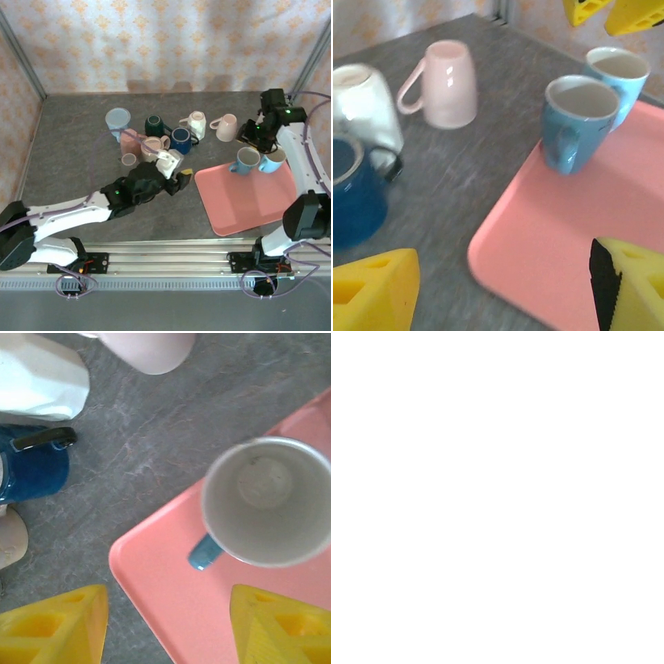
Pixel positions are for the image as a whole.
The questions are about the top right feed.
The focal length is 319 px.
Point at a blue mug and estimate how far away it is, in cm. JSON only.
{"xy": [581, 121], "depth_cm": 32.5}
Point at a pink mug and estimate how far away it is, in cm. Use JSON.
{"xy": [447, 85], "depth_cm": 41.2}
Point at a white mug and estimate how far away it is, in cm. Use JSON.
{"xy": [358, 105], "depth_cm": 33.0}
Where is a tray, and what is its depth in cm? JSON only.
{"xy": [649, 210], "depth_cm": 37.4}
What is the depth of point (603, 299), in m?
0.08
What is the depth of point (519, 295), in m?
0.29
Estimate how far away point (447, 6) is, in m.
0.70
